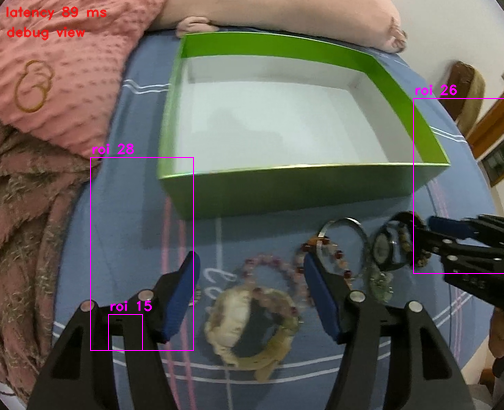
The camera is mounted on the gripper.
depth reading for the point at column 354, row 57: 9.1 inches
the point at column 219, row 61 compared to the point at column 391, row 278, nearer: The point at column 391, row 278
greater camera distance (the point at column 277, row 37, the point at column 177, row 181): The point at column 277, row 37
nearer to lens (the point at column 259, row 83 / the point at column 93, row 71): The point at column 93, row 71
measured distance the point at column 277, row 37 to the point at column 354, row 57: 4.9 inches
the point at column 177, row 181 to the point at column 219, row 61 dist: 8.1 inches
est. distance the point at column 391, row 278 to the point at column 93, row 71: 15.6 inches
